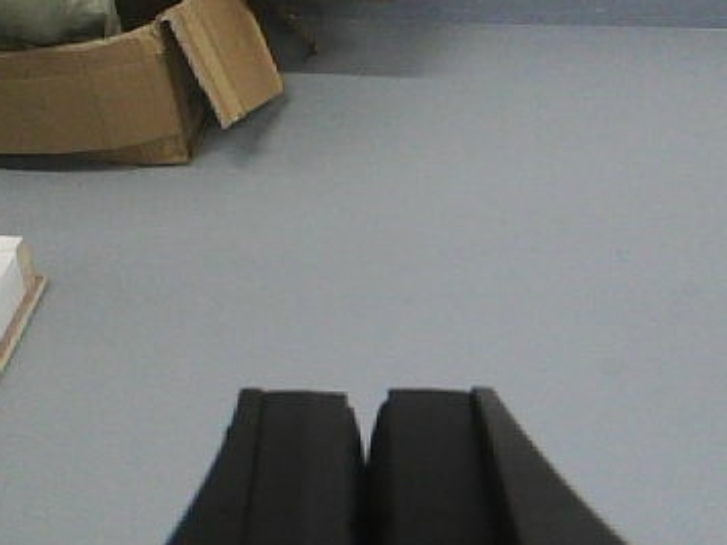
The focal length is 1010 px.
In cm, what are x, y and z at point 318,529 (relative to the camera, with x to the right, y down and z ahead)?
(-0.5, 2.6, 10.7)

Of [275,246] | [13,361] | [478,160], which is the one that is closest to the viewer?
[13,361]

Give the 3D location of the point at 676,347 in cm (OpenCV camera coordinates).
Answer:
(42.3, 10.0, 138.6)

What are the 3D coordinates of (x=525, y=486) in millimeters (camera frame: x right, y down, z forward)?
(17, 23, 111)

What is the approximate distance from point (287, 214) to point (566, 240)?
0.441m

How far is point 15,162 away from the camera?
5.738 feet

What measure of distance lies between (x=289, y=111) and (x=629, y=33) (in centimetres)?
73.7

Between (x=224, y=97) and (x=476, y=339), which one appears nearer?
(x=476, y=339)

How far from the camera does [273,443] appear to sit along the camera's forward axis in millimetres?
118

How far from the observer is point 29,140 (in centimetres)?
166.9

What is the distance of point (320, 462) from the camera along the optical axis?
0.380ft

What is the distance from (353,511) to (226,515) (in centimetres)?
1.3

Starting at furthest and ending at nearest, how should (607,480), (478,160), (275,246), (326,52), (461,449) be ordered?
(326,52) → (478,160) → (275,246) → (607,480) → (461,449)

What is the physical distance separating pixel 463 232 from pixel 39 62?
70.5cm

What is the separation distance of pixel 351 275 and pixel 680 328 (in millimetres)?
471

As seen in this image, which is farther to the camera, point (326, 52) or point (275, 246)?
point (326, 52)

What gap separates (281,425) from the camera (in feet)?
0.403

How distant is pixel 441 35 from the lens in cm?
207.1

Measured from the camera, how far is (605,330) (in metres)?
1.412

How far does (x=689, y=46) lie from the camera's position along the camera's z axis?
6.616ft

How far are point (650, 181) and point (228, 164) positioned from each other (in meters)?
0.710

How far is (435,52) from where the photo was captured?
2.013 metres

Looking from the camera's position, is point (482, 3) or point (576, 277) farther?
point (482, 3)
